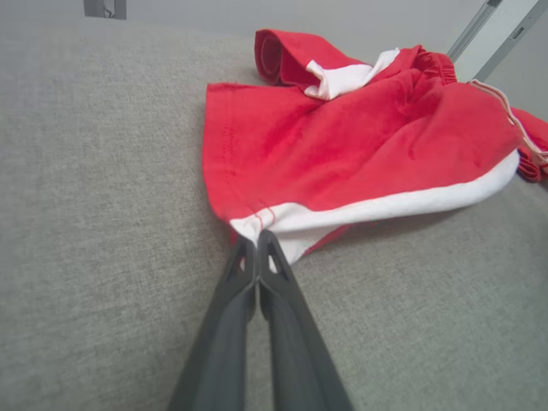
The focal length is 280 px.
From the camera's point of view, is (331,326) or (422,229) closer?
(331,326)

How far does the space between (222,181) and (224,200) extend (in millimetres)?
13

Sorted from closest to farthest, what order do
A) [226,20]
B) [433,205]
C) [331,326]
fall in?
[331,326]
[433,205]
[226,20]

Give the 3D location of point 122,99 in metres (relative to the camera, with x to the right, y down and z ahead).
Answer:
(-0.092, -0.064, 0.163)

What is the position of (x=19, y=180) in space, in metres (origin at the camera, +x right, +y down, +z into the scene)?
(-0.110, -0.011, 0.113)

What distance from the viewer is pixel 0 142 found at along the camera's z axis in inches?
4.74

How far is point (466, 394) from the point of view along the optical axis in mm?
133

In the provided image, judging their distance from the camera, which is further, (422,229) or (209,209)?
(422,229)

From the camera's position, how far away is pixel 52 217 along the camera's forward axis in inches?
4.26

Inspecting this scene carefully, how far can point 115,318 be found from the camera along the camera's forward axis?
0.096 meters

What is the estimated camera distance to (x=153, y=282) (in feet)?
0.352

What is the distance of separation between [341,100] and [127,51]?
162 millimetres

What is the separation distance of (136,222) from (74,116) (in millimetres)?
78

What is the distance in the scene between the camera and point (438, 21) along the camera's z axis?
0.775 metres

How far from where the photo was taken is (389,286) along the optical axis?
0.148m

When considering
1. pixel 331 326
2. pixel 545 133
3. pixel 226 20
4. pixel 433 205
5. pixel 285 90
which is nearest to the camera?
pixel 331 326

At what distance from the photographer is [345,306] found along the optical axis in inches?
5.19

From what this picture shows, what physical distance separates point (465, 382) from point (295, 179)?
5.02 inches

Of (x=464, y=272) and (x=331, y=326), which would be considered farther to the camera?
(x=464, y=272)

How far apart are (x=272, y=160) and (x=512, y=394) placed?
0.174m

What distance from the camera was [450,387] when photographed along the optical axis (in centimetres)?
13.2

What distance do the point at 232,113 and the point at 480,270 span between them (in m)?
0.184

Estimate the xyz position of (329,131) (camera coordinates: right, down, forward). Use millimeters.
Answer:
(33, -45, 172)
